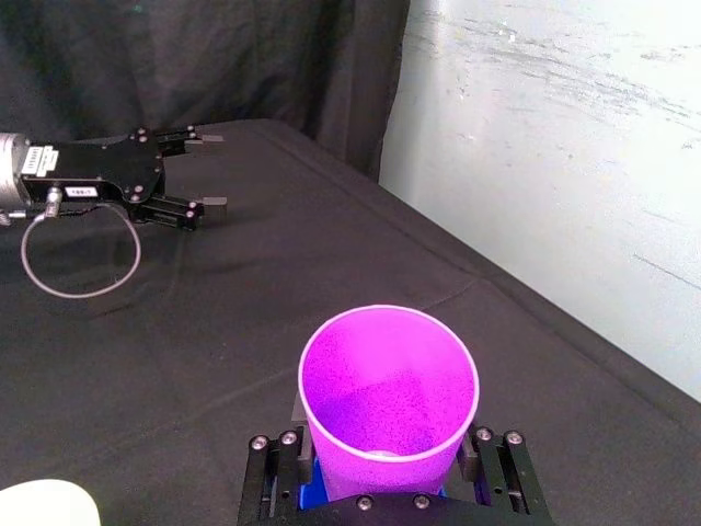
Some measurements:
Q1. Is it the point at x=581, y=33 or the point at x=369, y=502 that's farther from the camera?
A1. The point at x=581, y=33.

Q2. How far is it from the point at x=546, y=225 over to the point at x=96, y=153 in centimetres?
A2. Approximately 63.9 centimeters.

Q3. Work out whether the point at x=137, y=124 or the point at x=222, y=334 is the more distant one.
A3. The point at x=137, y=124.

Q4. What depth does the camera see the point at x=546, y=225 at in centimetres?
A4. Approximately 71.0 centimeters.

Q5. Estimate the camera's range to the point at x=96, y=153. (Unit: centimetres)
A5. Approximately 34.5 centimeters.

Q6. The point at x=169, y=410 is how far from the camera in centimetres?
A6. Approximately 30.7 centimeters.

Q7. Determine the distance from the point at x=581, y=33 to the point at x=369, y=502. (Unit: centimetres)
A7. Approximately 67.8 centimeters.

